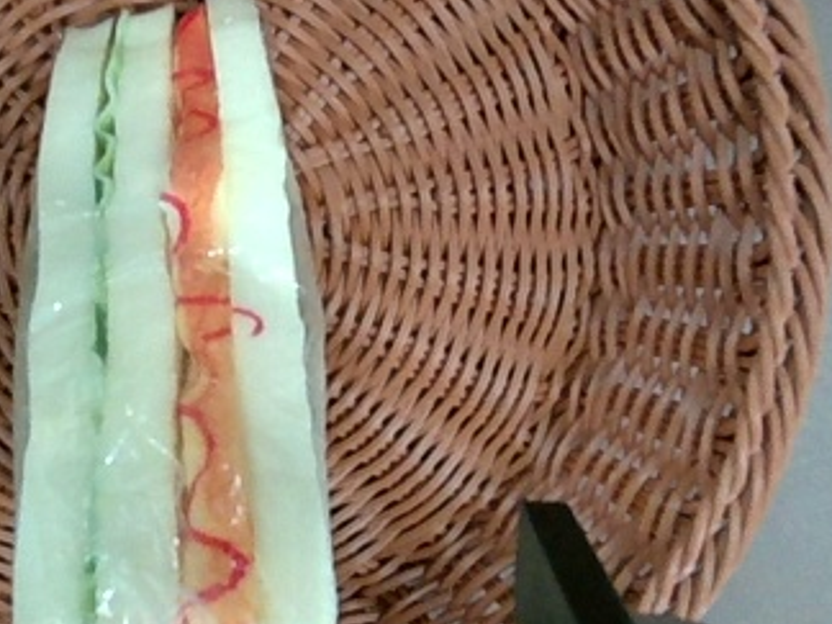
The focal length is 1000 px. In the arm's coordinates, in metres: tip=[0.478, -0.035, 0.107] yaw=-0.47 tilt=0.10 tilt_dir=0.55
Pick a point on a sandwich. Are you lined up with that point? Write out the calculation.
Sandwich: pixel (165, 396)
Where the gripper would land: (233, 525)
Error right in the picture ≈ -0.011 m
Error up in the picture ≈ 0.019 m
Picture right, in the arm's axes = (cos(yaw), sin(yaw)) = (cos(-0.47), sin(-0.47)) = (0.892, -0.453)
Picture up, in the arm's axes = (-sin(yaw), cos(yaw)) = (0.453, 0.892)
Move = error right · picture right + error up · picture up = -0.011 · (0.892, -0.453) + 0.019 · (0.453, 0.892) = (-0.001, 0.022) m
Target = tip + move = (0.478, -0.035) + (-0.001, 0.022) = (0.477, -0.013) m
Length of the move = √((-0.001)² + 0.022²) = 0.022 m
Lined up (within 0.02 m)? 0.022 ≥ 0.02, so no
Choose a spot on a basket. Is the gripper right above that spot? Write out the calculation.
Basket: pixel (586, 91)
Where the gripper would land: (233, 525)
Error right in the picture ≈ 0.090 m
Error up in the picture ≈ 0.073 m
Picture right, in the arm's axes = (cos(yaw), sin(yaw)) = (cos(-0.47), sin(-0.47)) = (0.892, -0.453)
Picture up, in the arm's axes = (-sin(yaw), cos(yaw)) = (0.453, 0.892)
Move = error right · picture right + error up · picture up = 0.090 · (0.892, -0.453) + 0.073 · (0.453, 0.892) = (0.113, 0.024) m
Target = tip + move = (0.478, -0.035) + (0.113, 0.024) = (0.591, -0.011) m
Length of the move = √(0.113² + 0.024²) = 0.116 m
Lined up (within 0.02 m)? 0.116 ≥ 0.02, so no
